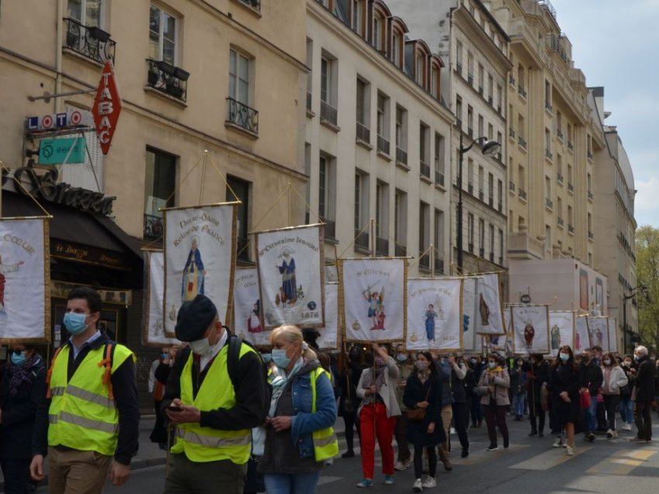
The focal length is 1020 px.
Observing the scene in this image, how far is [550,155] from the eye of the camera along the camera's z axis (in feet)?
216

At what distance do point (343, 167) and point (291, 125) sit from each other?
5573mm

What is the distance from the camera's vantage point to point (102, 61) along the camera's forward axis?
19.5 metres

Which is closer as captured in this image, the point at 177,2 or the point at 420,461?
the point at 420,461

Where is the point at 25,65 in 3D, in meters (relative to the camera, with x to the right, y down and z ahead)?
(-5.27, -3.16, 17.56)

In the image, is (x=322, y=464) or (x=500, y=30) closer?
(x=322, y=464)

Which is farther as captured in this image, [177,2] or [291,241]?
[177,2]

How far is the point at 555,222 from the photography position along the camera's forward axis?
67.3 meters

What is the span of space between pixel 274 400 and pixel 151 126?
14509 millimetres

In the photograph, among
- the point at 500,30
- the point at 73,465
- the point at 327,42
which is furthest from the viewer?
the point at 500,30

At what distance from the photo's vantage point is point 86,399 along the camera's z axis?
19.5 ft

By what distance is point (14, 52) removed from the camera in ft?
56.6

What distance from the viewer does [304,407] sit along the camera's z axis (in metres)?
7.28

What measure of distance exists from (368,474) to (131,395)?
6474mm

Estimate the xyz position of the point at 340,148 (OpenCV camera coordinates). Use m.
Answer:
(0.35, -3.12, 32.19)

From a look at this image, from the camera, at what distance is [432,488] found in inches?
484

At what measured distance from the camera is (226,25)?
24.0 meters

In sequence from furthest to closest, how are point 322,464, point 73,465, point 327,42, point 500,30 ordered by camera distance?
1. point 500,30
2. point 327,42
3. point 322,464
4. point 73,465

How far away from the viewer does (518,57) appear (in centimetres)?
5862

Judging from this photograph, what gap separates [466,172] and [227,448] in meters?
41.4

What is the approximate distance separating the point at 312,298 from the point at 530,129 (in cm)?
4674

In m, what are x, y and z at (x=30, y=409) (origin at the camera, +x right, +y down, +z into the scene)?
(-2.37, 1.29, 8.04)

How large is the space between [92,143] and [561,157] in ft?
179
